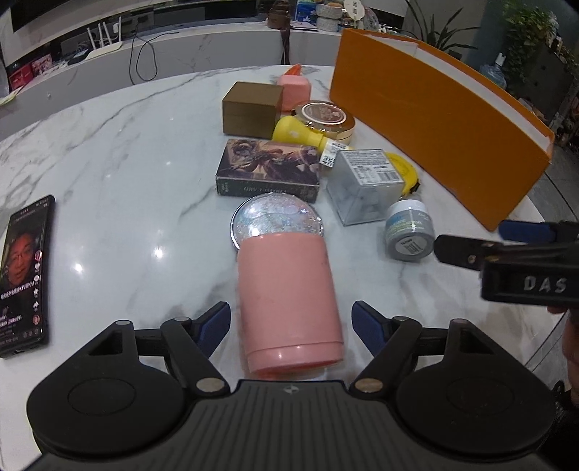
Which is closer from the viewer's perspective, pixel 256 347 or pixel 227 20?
pixel 256 347

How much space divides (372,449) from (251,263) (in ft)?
0.37

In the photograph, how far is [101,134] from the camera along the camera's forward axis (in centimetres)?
28.1

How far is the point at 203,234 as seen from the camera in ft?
0.68

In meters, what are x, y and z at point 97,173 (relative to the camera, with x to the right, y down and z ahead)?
(-0.218, -0.076, 0.238)

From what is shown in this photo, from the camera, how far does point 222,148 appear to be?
0.892ft

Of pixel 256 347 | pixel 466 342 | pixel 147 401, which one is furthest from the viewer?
pixel 256 347

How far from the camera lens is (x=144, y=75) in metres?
1.01

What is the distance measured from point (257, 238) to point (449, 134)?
0.788 feet

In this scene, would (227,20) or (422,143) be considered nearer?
(422,143)

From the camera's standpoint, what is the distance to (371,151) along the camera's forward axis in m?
0.22

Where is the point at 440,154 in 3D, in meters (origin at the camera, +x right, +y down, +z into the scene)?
(0.169, -0.099, 0.263)

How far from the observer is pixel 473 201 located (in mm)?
253

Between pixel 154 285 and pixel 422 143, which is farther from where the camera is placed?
pixel 422 143

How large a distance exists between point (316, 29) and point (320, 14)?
0.12 meters

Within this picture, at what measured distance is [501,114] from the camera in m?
0.18

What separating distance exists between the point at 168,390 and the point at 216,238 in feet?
0.53

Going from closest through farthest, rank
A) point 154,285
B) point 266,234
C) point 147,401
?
1. point 147,401
2. point 266,234
3. point 154,285

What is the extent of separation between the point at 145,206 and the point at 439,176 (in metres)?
0.32

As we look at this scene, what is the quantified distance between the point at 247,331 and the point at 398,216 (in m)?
0.14

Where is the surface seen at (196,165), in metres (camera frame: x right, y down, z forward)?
(-0.096, -0.076, 0.253)

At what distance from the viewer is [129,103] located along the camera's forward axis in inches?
12.94

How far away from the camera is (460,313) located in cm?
19.1
